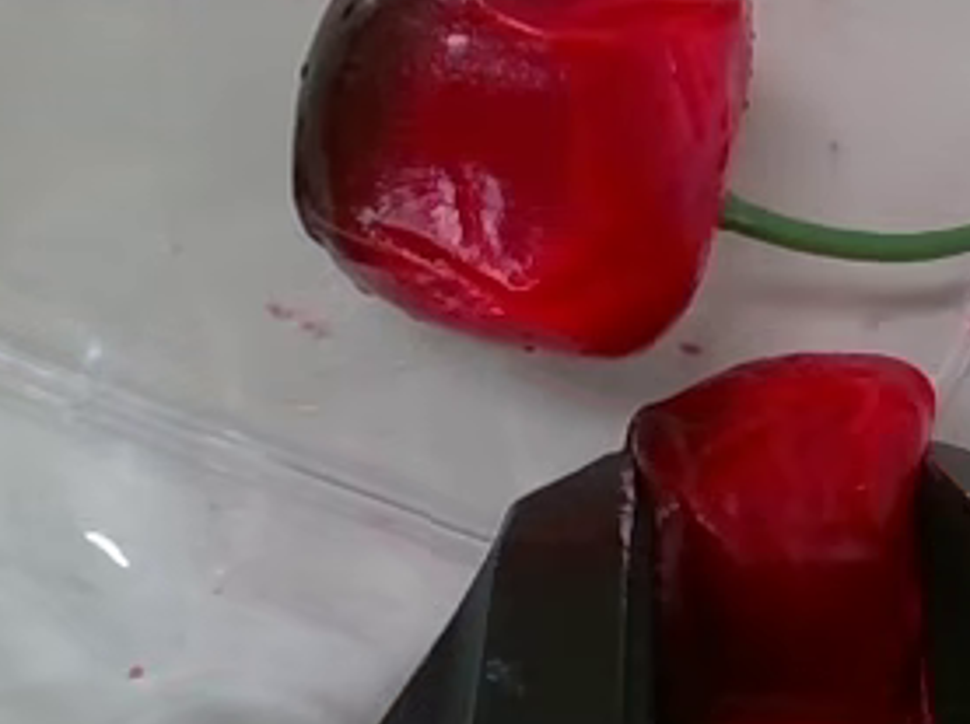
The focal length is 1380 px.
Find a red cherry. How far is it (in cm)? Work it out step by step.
Position in the image: (527, 78)
Opposite edges: (307, 72), (723, 169)
Span in pixels = sqrt((723 - 307)**2 + (169 - 72)**2) = 427 px
True span ~ 2.9 cm
Depth = focal length * true span / span in pixels = 1380 * 2.9 / 427 = 9.4 cm
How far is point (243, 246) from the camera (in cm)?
12.1
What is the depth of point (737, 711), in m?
0.091
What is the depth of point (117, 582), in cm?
13.0
